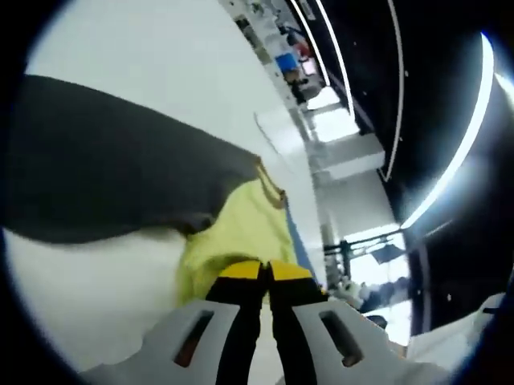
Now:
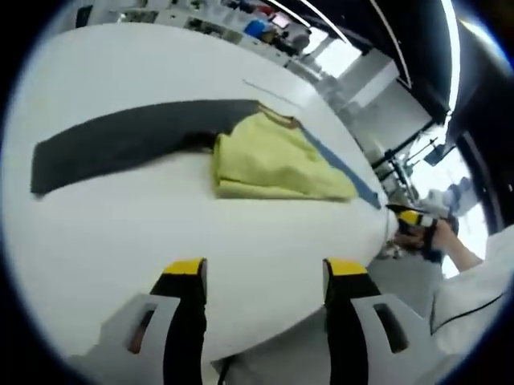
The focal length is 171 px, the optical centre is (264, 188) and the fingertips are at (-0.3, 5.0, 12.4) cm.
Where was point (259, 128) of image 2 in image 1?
[249, 203]
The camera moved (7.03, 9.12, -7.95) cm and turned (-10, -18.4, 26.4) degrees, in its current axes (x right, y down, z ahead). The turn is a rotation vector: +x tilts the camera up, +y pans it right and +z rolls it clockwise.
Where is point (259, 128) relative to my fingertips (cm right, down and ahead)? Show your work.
Match in image 1: (249, 203)
Lens distortion: small
Without the rotation = (249, 203) rotated by (10, 18.4, -26.4) degrees = (304, 166)
Shift in x = 304 - 259 = 45 px
Pixels from centre = 304 - 264 = 40 px
Depth = (focal length × move right - pixels from centre × move ahead) / shift = (171 × 7.03 - 40 × (-7.95)) / 45 = (1202.13 - (-318)) / 45 = 1520.13 / 45 = 33.8 cm
Right of the camera ≈ -0.9 cm
Down from the camera ≈ -12.4 cm
From the fingertips = (right, down, depth) - fingertips = (-0.9, -12.4, 33.8) - (-0.3, 5.0, 12.4) = (-0.6, -17.4, 21.4) cm
Between the fingers? no
